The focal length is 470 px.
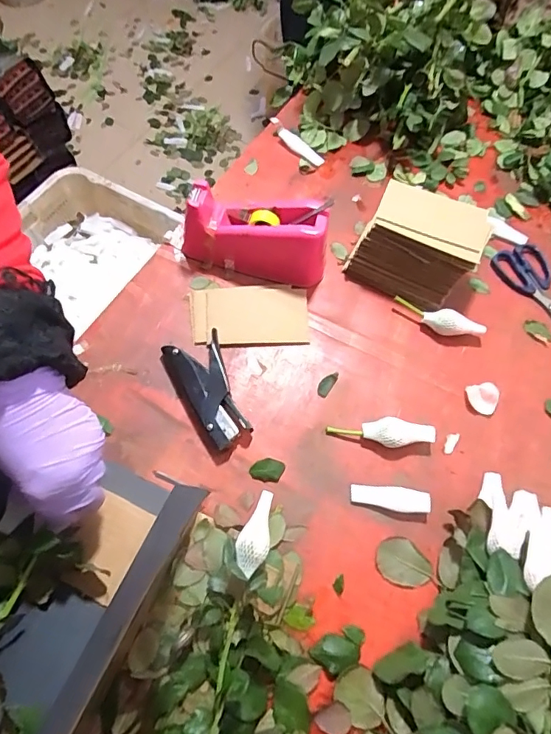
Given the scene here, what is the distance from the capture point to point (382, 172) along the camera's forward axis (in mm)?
769

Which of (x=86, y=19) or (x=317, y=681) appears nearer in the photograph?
(x=317, y=681)

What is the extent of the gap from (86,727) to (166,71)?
2.18m

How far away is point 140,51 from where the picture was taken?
1.93m

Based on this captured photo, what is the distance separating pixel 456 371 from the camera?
2.054 feet

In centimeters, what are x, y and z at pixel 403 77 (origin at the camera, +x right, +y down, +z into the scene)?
(22.1, -50.3, 78.0)

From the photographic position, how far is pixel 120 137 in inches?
70.29

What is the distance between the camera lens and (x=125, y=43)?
6.359ft

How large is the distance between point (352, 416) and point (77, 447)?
337mm

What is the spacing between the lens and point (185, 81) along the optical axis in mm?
1904

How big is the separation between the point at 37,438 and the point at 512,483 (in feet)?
1.68

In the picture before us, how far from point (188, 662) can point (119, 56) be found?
7.406 feet

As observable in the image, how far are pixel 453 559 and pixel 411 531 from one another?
4.8 cm

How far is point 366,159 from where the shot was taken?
767 mm

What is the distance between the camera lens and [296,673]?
473 mm

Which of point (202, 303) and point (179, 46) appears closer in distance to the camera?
point (202, 303)

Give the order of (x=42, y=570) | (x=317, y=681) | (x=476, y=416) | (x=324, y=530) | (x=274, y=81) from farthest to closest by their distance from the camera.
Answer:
(x=274, y=81) → (x=476, y=416) → (x=324, y=530) → (x=317, y=681) → (x=42, y=570)

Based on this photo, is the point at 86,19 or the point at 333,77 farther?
the point at 86,19

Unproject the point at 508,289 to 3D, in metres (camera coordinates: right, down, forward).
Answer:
(0.340, -0.115, 0.684)

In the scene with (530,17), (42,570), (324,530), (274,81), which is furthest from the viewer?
(274,81)

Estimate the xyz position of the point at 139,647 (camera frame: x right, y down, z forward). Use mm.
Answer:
(-128, 260, 453)

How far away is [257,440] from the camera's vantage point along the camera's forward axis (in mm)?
569

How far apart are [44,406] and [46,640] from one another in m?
0.20
